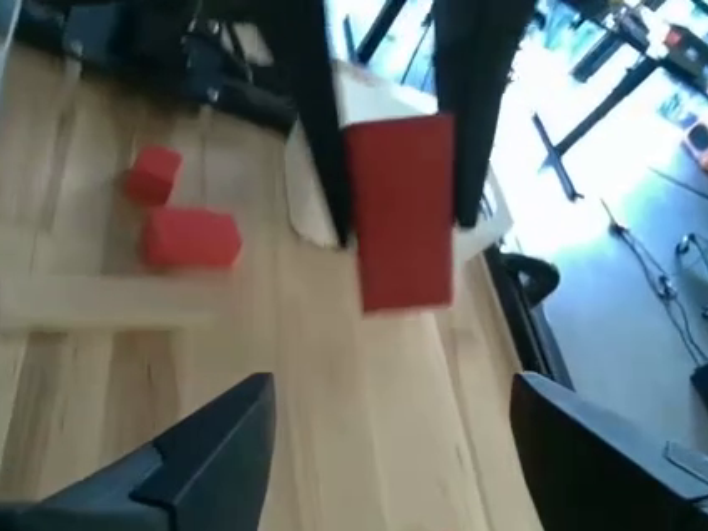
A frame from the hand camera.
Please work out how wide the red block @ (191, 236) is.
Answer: 4 cm
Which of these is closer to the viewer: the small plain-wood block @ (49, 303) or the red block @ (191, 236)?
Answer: the small plain-wood block
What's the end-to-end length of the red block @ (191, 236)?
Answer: 7 cm
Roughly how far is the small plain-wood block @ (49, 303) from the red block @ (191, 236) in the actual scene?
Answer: 10 cm
